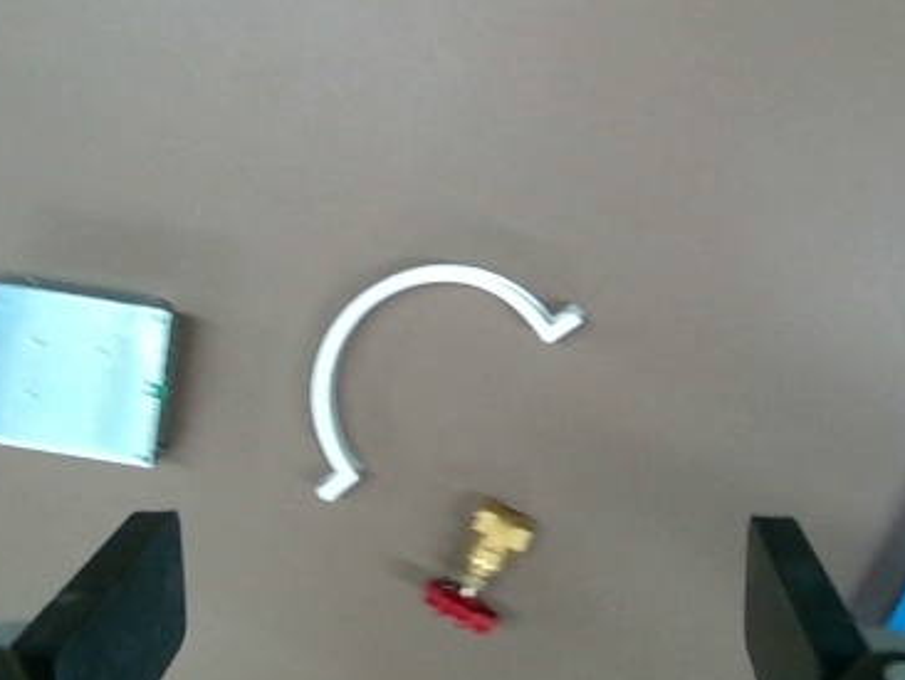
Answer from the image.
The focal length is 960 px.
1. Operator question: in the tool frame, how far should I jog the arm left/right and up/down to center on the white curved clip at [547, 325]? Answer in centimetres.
Move the gripper 2.4 cm right and 4.9 cm down.
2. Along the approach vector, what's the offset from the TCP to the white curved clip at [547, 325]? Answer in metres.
Approx. 0.426 m.
